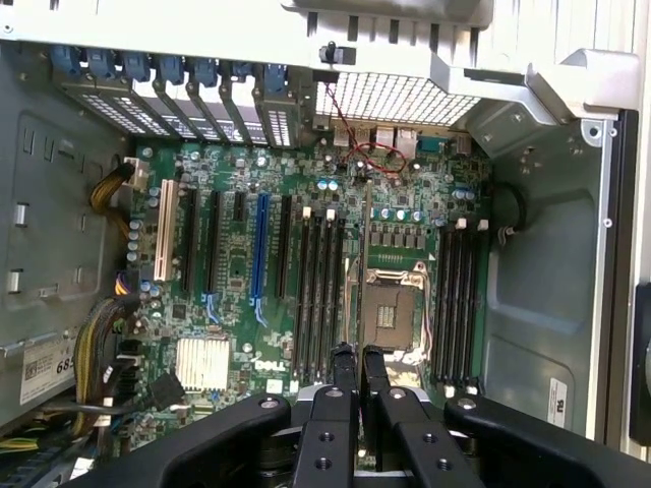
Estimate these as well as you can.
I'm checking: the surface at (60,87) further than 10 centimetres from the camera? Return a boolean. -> true
